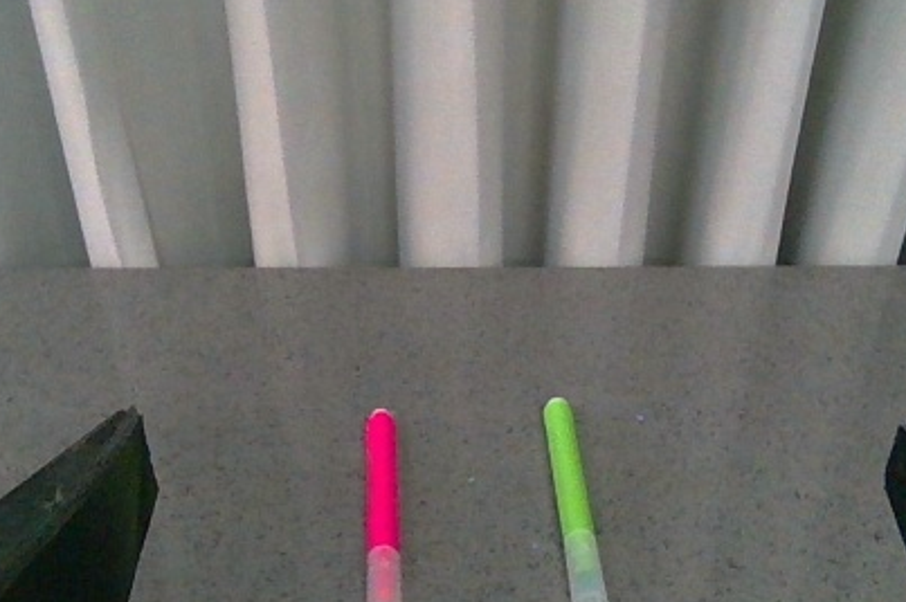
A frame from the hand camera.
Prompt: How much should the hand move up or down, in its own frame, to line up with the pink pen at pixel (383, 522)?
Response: Down by 261 millimetres.

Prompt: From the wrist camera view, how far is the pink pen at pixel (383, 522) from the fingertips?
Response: 347 millimetres.

